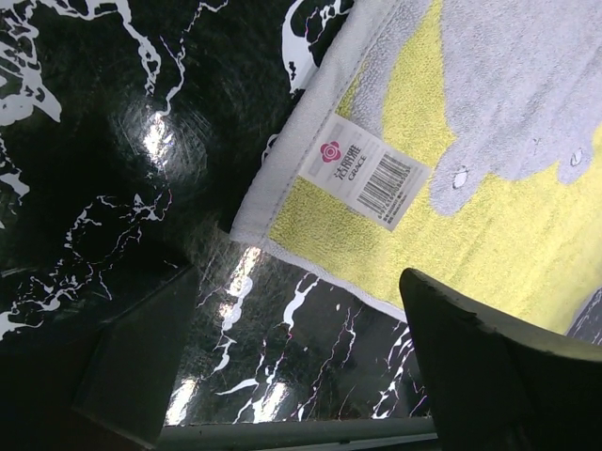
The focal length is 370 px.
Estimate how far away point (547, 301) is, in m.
0.370
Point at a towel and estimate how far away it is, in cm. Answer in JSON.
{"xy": [482, 91], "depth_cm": 20.0}
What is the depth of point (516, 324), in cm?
8.9
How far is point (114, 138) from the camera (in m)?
0.120
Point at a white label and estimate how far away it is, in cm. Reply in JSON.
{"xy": [350, 163], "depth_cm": 15.5}
